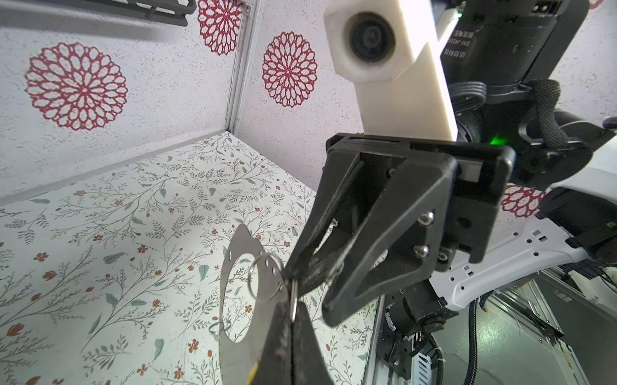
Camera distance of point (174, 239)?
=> roughly 18.3in
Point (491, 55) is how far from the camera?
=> roughly 5.3in
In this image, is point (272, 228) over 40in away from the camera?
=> no
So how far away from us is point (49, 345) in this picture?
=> roughly 11.6in
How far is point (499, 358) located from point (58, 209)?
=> roughly 41.5in
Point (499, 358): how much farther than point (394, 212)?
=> roughly 17.4in
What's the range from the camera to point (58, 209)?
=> roughly 16.8in
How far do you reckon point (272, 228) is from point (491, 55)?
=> roughly 20.1in
